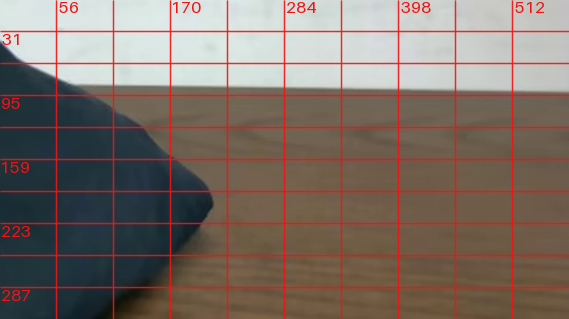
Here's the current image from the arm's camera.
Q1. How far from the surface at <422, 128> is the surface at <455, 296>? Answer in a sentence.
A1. In the real scene, the surface at <455, 296> and the surface at <422, 128> are separated by 22.7 centimetres, point to point.

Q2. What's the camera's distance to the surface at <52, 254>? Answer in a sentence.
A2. Along the camera's viewing axis, the surface at <52, 254> is 24.3 centimetres out.

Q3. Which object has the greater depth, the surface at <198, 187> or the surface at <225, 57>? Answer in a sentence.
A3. Between the surface at <198, 187> and the surface at <225, 57>, the object deeper in the scene is the surface at <225, 57>.

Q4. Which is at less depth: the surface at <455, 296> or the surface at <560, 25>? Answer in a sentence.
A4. Between the surface at <455, 296> and the surface at <560, 25>, the one closer to the camera is the surface at <455, 296>.

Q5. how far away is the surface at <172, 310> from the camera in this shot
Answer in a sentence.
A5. Looking through the camera, the surface at <172, 310> is about 32.4 centimetres away.

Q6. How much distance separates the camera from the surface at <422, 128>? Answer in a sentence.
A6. The surface at <422, 128> is at a depth of 56.5 centimetres.

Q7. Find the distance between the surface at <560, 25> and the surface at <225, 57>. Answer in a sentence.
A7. Measured in 3D, the distance from the surface at <560, 25> to the surface at <225, 57> is 33.7 centimetres.

